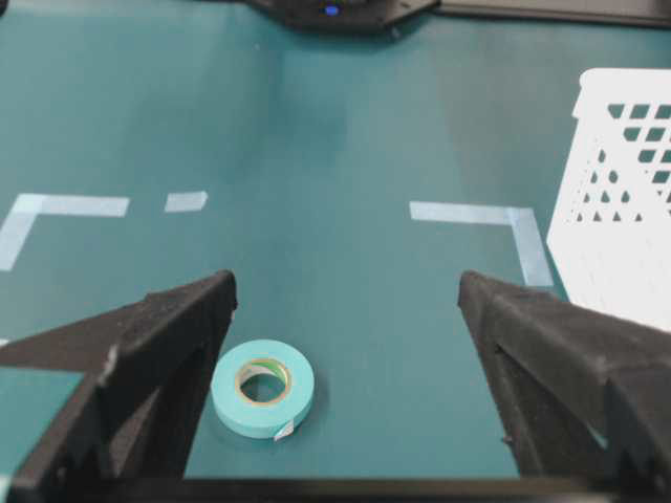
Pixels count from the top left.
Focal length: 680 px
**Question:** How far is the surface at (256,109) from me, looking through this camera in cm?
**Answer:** It's roughly 54.3cm from the lens.

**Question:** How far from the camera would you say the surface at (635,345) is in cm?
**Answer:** Depth: 9.8cm.

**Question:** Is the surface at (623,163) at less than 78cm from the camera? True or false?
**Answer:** True.

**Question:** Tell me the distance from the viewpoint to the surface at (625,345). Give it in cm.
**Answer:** About 9.8cm from the camera.

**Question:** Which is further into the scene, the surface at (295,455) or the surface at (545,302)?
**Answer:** The surface at (295,455), it's more distant.

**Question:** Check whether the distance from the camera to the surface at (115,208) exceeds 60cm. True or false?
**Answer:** False.

